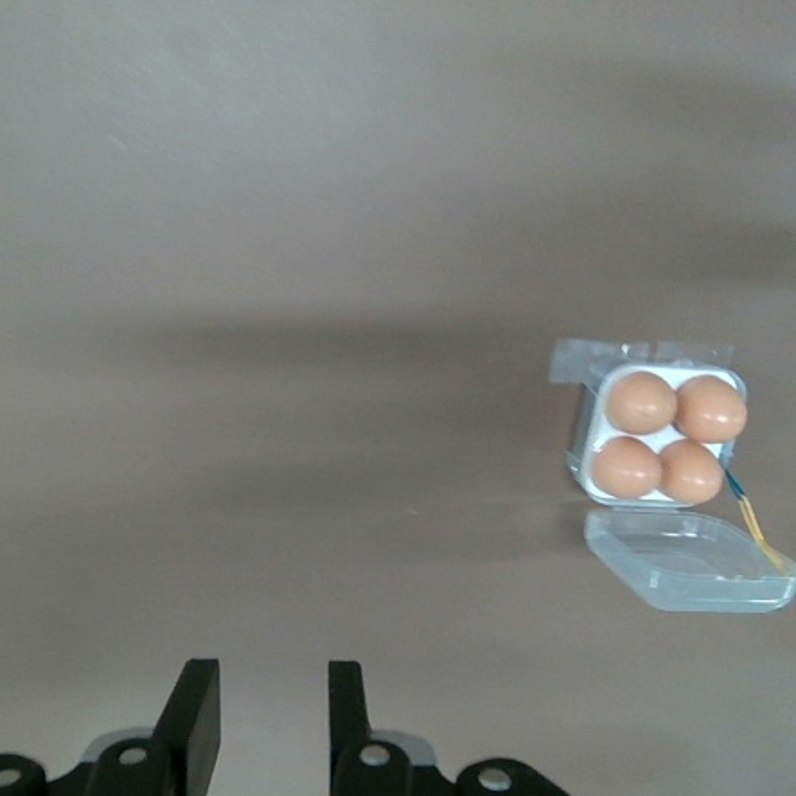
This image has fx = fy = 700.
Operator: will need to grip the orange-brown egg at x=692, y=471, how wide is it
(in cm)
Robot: about 4.0cm
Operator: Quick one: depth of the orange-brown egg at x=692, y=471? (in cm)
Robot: about 45.9cm
